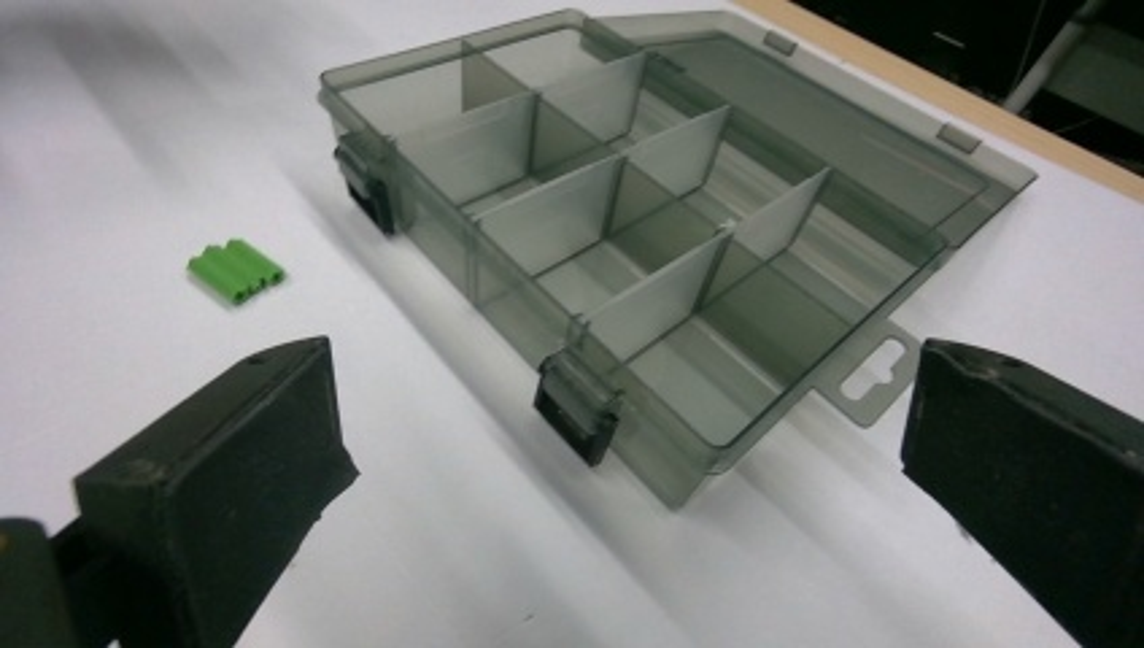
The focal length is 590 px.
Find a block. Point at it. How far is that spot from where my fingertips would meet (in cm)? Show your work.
Where the fingertips would meet: pixel (617, 357), depth ≈ 11.2 cm
Block: pixel (236, 271), depth ≈ 20.0 cm
Ahead = object depth - fingertip depth = 20.0 - 11.2 = 8.8 cm
Right of the fingertips ≈ -12.4 cm
Down from the fingertips ≈ -2.4 cm
Distance = √(ahead² + right² + down²) = √(8.8² + (-12.4)² + (-2.4)²) = 15.4 cm
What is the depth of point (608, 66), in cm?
24.6
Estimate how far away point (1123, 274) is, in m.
0.26
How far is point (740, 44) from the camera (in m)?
0.36
